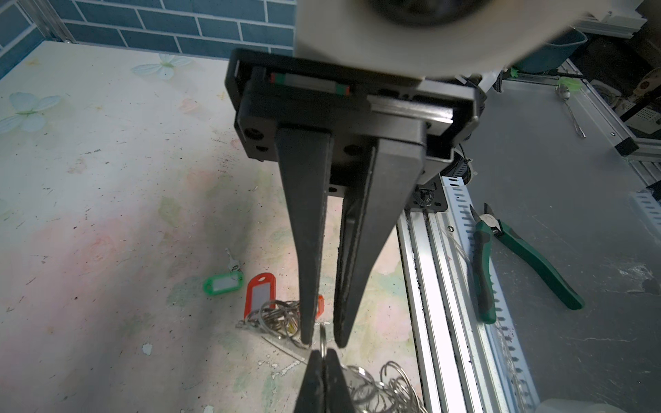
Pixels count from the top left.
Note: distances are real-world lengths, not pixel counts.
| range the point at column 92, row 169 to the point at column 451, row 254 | 55.6 centimetres |
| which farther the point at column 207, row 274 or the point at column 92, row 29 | the point at column 92, row 29 |
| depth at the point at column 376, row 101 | 9.0 centimetres |
